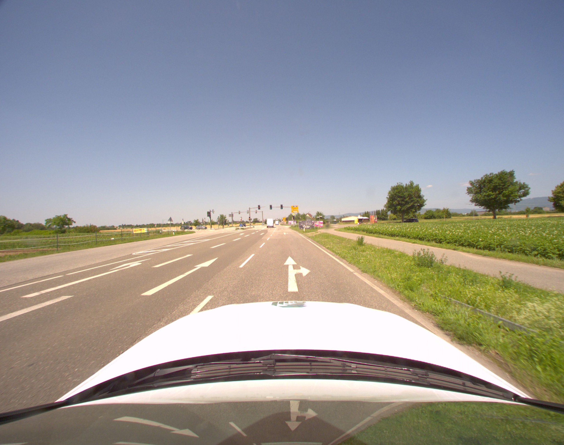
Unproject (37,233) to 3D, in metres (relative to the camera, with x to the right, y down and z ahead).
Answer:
(-86.27, 4.28, 73.40)

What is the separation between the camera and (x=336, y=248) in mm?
10824

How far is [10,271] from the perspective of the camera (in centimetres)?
792

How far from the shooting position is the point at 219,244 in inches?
640

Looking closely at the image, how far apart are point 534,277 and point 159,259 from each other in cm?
1283

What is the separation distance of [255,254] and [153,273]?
4471mm

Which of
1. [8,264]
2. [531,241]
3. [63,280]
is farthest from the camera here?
[8,264]

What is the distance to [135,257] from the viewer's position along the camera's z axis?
9.94 m

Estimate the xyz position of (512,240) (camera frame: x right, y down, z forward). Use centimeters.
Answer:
(1063, 91, 990)

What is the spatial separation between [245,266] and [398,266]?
16.5 ft

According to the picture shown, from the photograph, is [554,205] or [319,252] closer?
[319,252]

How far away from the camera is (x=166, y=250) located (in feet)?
41.0

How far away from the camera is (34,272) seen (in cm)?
733

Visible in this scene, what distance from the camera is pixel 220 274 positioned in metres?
6.37

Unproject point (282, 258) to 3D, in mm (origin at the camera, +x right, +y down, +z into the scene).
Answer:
(-159, 1551, 9026)

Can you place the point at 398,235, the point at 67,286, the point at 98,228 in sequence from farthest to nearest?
the point at 98,228 > the point at 398,235 > the point at 67,286

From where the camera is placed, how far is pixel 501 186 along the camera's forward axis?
2007 inches

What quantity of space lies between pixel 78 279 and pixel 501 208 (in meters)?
79.2

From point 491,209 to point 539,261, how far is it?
6604 centimetres

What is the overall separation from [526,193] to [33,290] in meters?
80.2

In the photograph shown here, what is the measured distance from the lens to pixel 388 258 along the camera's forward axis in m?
7.70

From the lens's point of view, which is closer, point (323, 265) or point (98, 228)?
point (323, 265)

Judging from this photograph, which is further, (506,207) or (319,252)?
(506,207)
